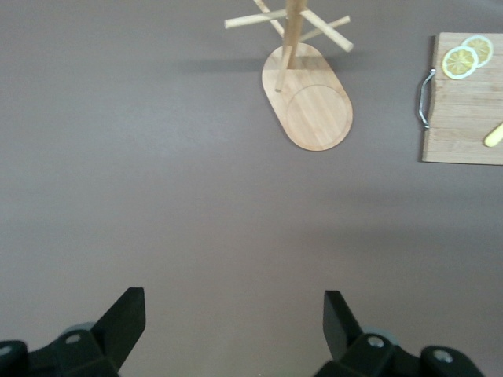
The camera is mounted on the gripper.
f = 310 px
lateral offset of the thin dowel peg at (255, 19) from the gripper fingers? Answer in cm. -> Close to 1.2 centimeters right.
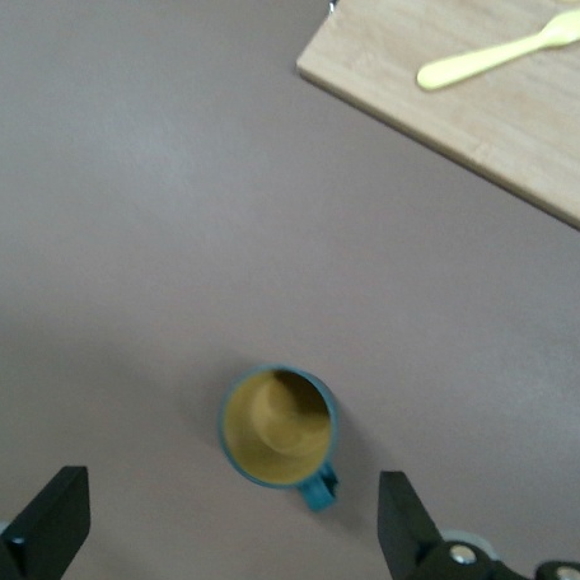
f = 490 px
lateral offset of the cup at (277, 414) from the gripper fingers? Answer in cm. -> Close to 2.0 centimeters right.
